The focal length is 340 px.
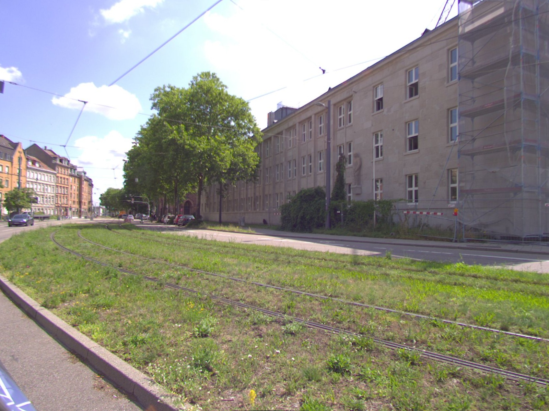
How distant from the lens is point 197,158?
105ft

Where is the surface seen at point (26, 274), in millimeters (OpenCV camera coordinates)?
(-5292, 1437, 7203)

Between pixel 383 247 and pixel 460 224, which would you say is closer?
pixel 383 247

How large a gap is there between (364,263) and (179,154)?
3131 cm

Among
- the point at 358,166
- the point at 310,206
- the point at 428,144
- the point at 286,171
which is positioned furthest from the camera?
the point at 286,171

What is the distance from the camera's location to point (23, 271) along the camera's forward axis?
7632mm

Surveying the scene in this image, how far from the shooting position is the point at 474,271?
27.6 ft

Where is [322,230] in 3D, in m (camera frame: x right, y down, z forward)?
(3.24, 1.67, 23.36)

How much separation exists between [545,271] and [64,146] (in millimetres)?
24581

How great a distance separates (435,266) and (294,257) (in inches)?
161

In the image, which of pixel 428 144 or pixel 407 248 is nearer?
pixel 407 248

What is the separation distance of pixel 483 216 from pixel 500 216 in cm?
86

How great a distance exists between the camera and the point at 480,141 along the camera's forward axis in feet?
61.1

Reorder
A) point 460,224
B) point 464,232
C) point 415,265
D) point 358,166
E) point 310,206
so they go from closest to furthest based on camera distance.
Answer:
point 415,265, point 464,232, point 460,224, point 310,206, point 358,166

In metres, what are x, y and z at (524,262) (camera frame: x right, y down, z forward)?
(7.78, 1.74, 10.85)

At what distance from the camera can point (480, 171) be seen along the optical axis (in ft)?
60.8

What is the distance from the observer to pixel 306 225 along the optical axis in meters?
24.7

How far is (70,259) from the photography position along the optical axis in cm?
992

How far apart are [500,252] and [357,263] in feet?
22.8

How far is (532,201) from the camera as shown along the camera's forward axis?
17.8 m

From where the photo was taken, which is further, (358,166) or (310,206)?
(358,166)

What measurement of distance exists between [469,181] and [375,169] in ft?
29.2

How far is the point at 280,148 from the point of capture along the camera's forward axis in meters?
42.0
